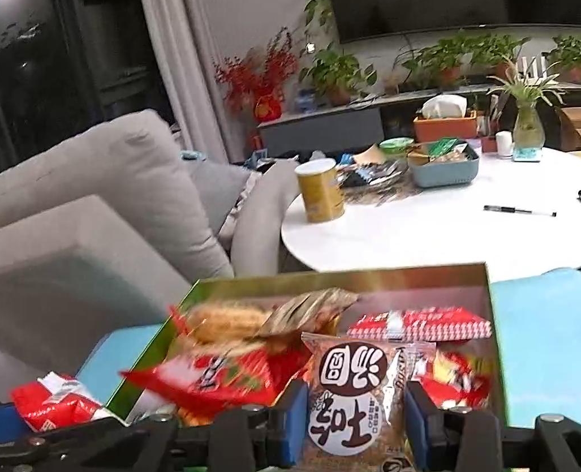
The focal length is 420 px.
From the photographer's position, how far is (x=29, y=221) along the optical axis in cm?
47.2

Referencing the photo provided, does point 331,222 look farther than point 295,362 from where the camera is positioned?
Yes

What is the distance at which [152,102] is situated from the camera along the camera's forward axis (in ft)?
7.186

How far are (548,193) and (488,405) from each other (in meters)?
0.689

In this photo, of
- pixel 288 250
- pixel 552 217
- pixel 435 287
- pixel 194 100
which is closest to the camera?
pixel 435 287

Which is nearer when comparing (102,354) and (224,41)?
(102,354)

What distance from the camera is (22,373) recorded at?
1.058m

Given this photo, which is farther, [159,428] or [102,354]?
[102,354]

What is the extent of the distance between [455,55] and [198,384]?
2.187 m

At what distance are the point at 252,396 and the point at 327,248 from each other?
1.795 feet

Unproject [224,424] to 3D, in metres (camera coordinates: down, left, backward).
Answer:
(0.041, 0.016, -0.085)

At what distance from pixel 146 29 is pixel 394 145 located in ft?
5.652

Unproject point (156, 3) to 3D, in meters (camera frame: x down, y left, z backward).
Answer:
(-1.241, 0.745, -1.915)

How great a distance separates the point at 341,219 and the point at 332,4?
1755 millimetres

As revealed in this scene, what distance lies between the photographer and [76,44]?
5.132 feet

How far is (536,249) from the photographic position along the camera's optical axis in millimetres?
581

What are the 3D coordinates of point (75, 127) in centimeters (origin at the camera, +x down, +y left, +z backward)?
(-49.7, 96.0, -164.9)

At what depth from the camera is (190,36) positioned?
2.110 metres

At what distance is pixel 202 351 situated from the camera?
290 millimetres

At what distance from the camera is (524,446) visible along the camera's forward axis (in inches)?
2.93

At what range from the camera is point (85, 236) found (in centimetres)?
42.3

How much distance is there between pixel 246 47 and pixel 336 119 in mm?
714

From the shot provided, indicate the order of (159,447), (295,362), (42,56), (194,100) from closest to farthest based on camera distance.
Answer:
(159,447) → (295,362) → (42,56) → (194,100)
